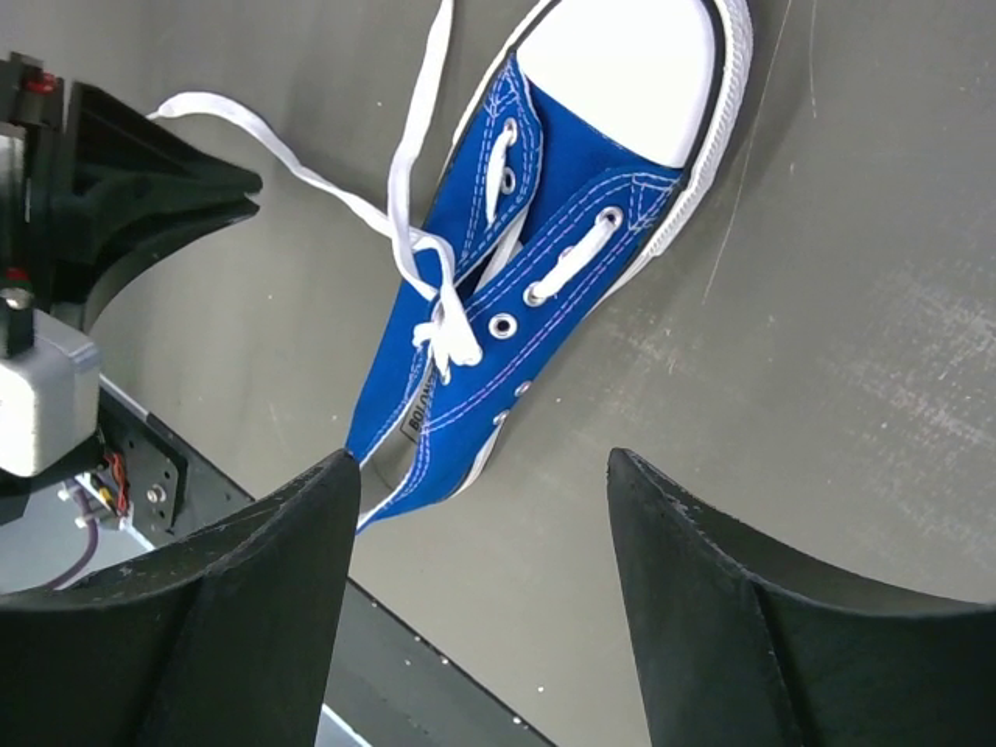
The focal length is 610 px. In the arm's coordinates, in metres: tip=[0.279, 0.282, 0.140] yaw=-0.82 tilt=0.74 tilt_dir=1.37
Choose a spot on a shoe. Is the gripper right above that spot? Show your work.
Shoe: pixel (593, 133)
Where the gripper would land: (626, 352)
Error right in the picture ≈ -0.004 m
Error up in the picture ≈ 0.083 m
Picture right, in the arm's axes = (cos(yaw), sin(yaw)) = (cos(-0.82), sin(-0.82)) = (0.682, -0.731)
Picture up, in the arm's axes = (-sin(yaw), cos(yaw)) = (0.731, 0.682)
Move = error right · picture right + error up · picture up = -0.004 · (0.682, -0.731) + 0.083 · (0.731, 0.682) = (0.058, 0.060) m
Target = tip + move = (0.279, 0.282) + (0.058, 0.060) = (0.337, 0.342) m
Distance to move = √(0.058² + 0.060²) = 0.083 m
Lined up (within 0.02 m)? 0.083 ≥ 0.02, so no
